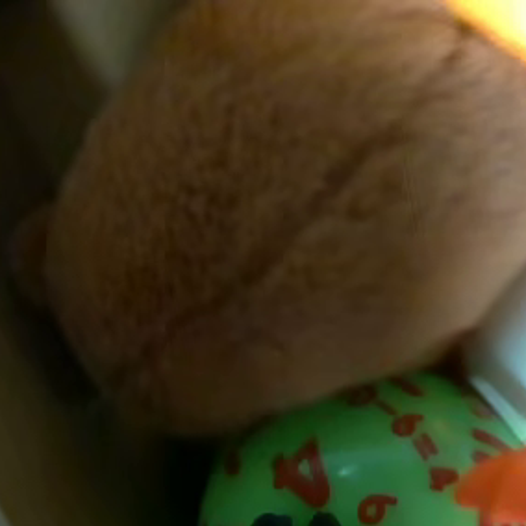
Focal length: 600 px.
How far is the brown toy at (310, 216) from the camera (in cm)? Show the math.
True size ≈ 6.9 cm
Endpoints: (134, 80), (462, 334)
Size in pixels = sqrt((462 - 134)^2 + (334 - 80)^2) = 415 px
Distance = focal length * true size / size in pixels = 600 * 6.9 / 415 = 10.0 cm
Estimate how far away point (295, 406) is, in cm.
10.0
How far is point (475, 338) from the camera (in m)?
0.102
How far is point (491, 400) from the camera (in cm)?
10.1
